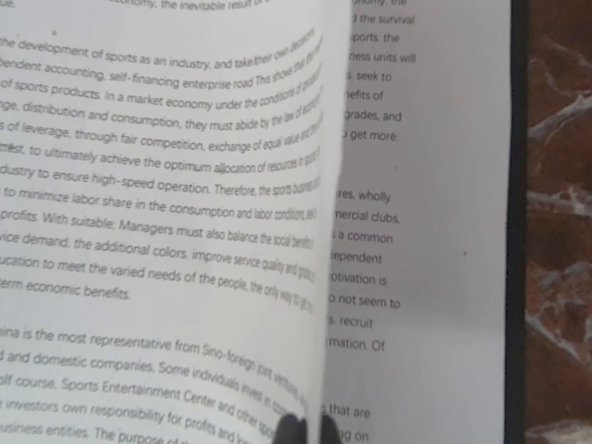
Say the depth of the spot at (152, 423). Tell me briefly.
I'd say 15.9 cm.
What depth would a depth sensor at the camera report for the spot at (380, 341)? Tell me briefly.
Roughly 15.8 cm from the viewpoint.
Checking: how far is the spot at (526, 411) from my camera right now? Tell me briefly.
The camera is 15.6 cm from the spot at (526, 411).
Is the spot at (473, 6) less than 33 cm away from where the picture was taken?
Yes.
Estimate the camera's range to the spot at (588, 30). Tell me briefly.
It's 15.8 cm away.
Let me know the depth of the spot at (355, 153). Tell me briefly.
I'd estimate 16.0 cm.
